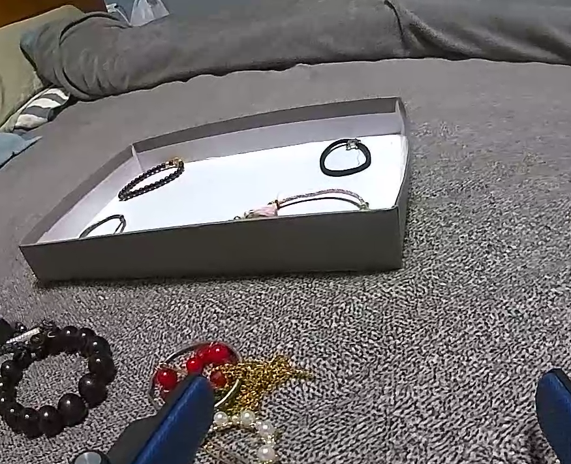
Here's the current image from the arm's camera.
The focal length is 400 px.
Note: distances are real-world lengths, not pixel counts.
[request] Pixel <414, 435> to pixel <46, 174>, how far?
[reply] about 0.63 metres
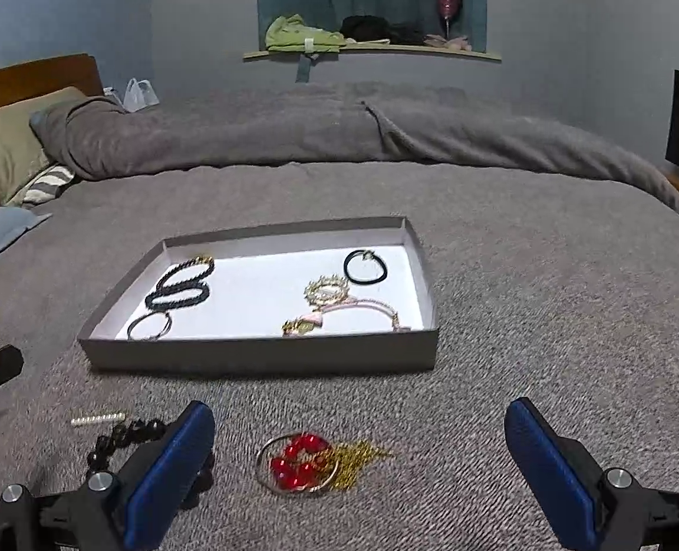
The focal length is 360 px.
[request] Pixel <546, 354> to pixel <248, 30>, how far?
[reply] about 2.42 metres
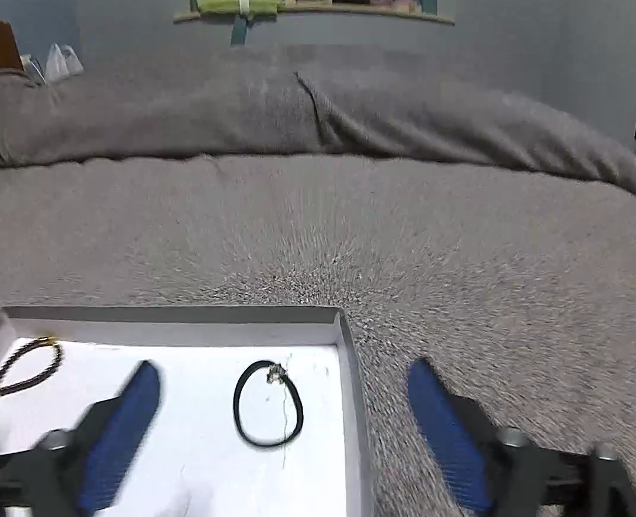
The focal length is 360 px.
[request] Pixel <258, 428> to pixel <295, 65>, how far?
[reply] about 0.96 metres
